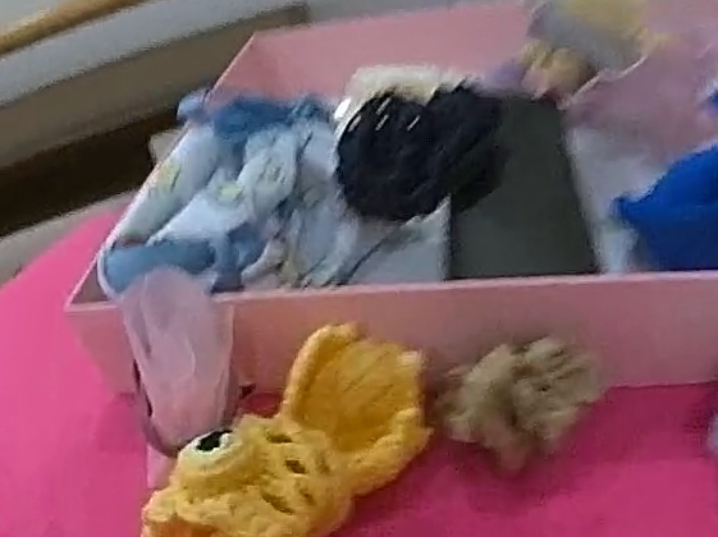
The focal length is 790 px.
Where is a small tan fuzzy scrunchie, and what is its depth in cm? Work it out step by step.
Position in the image: (522, 393)
Edges: (446, 436), (593, 366)
Span in pixels = sqrt((593 - 446)^2 + (436 - 366)^2) = 163 px
True span: about 5.0 cm
Distance from the camera = focal length * true span / span in pixels = 790 * 5.0 / 163 = 24.2 cm
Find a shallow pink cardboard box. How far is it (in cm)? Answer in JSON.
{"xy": [554, 322], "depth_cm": 24.5}
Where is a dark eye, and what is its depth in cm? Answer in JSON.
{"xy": [210, 443], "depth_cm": 21.1}
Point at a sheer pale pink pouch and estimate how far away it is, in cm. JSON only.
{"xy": [177, 348], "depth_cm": 22.2}
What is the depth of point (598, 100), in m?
0.32
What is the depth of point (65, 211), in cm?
133.5
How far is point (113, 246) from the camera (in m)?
0.27
